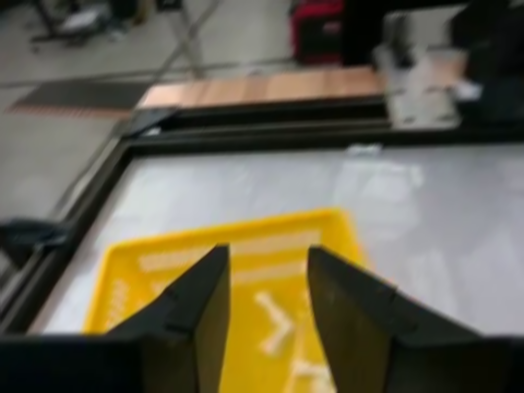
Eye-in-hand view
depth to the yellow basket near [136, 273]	0.8 feet.
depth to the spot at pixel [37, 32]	13.1 feet.
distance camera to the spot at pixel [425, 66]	1.3 feet.
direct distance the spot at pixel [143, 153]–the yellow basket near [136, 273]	0.6 feet.
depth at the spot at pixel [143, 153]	1.3 feet.
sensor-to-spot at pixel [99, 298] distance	0.6 feet.
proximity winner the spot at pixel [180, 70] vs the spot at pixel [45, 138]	The spot at pixel [45, 138].
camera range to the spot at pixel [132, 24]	11.8 feet.
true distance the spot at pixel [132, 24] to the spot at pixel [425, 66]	12.9 feet.
